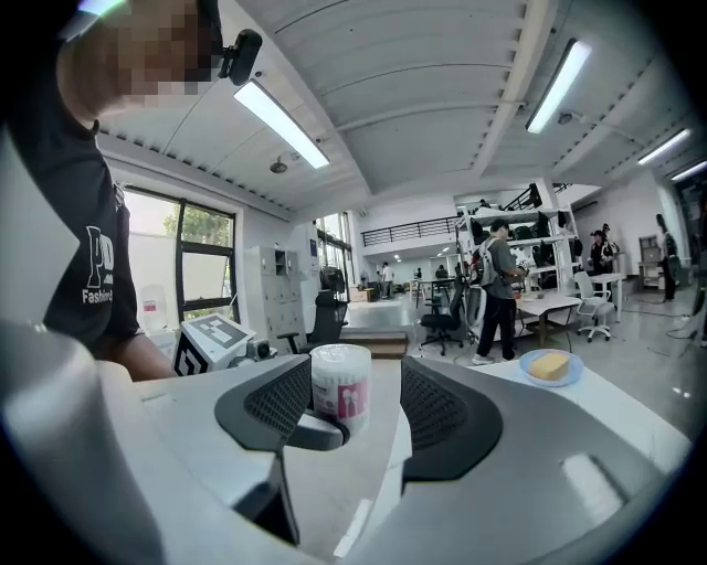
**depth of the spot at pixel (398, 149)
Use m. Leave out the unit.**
1.96

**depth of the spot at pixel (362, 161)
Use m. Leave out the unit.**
2.18

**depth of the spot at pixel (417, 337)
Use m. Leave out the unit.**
2.75

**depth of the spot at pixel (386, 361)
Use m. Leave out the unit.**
2.18

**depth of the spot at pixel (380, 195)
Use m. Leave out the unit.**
2.87

